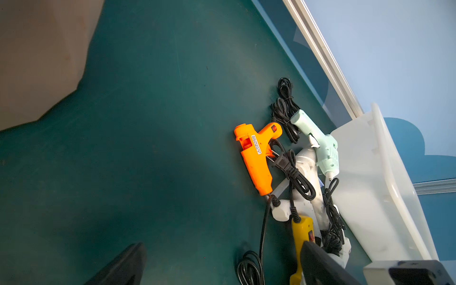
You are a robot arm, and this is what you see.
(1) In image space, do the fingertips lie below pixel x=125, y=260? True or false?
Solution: false
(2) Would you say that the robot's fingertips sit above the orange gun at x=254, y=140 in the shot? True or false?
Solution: false
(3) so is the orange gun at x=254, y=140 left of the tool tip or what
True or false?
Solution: false
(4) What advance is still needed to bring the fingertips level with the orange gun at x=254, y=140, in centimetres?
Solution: 13.6
